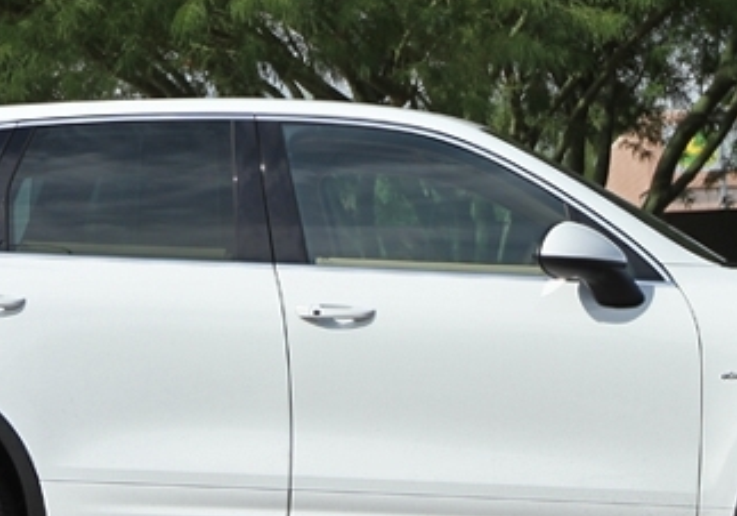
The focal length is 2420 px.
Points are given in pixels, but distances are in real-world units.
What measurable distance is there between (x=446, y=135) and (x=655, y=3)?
205 inches

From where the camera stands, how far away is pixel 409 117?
8.21m

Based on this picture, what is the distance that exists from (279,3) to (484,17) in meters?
1.89

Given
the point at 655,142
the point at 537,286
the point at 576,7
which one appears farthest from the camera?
the point at 655,142

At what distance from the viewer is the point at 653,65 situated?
2146 centimetres

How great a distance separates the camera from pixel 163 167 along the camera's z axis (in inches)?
325

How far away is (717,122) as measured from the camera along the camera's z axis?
1073 inches

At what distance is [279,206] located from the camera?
8.11 metres

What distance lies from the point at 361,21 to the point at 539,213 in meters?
5.34

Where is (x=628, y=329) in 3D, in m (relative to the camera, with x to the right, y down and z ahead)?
(0.84, 0.23, 7.78)

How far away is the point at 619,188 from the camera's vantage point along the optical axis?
69.5 meters

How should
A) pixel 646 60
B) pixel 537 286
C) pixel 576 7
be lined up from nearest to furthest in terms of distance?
pixel 537 286, pixel 576 7, pixel 646 60

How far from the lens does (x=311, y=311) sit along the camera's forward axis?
785 cm

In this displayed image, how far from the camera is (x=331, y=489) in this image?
7.78 metres

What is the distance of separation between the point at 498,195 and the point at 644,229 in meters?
0.50

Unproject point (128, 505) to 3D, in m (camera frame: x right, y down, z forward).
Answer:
(-0.77, 0.80, 7.85)

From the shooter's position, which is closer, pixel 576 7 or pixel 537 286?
pixel 537 286

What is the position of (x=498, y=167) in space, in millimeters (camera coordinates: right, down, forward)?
(438, -303, 8129)

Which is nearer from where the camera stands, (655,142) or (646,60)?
(646,60)

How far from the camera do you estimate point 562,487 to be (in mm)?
7732

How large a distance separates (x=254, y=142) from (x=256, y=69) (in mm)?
5496

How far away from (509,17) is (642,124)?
47.8 ft

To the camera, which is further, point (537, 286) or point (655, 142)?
point (655, 142)
